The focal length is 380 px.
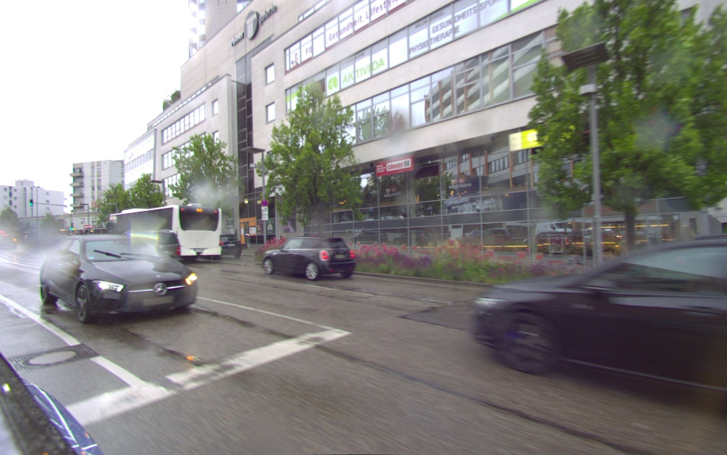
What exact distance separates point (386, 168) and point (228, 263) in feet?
38.2

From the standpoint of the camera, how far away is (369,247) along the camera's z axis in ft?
48.2

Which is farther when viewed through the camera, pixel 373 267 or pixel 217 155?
pixel 217 155

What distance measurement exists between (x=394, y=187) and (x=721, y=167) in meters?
18.0

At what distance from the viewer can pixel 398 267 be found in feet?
43.2

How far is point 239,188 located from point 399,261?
33.2 meters

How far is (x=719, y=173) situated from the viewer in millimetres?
9797

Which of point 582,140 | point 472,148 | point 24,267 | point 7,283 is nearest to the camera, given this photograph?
point 7,283

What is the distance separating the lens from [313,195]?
947 inches

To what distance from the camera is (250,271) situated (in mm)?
14515

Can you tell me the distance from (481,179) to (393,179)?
10817mm

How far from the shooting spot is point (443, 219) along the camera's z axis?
933 inches

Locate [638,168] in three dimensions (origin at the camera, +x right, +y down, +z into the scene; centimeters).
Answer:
(793, -157, 1065)

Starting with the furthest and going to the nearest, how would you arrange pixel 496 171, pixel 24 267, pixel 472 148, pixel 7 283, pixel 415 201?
pixel 415 201, pixel 472 148, pixel 496 171, pixel 24 267, pixel 7 283

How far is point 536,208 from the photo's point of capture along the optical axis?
1978 cm

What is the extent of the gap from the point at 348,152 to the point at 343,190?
2408 millimetres

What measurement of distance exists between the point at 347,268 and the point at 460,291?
11.3 feet

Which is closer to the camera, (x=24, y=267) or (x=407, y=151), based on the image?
(x=24, y=267)

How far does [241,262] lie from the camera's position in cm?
1965

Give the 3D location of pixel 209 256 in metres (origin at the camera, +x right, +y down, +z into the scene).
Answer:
(-7.74, 1.54, 19.77)

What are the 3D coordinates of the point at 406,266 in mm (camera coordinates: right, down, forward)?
(1666, 1337, 12883)

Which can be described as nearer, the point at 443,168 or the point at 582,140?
the point at 582,140

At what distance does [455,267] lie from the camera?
11480mm
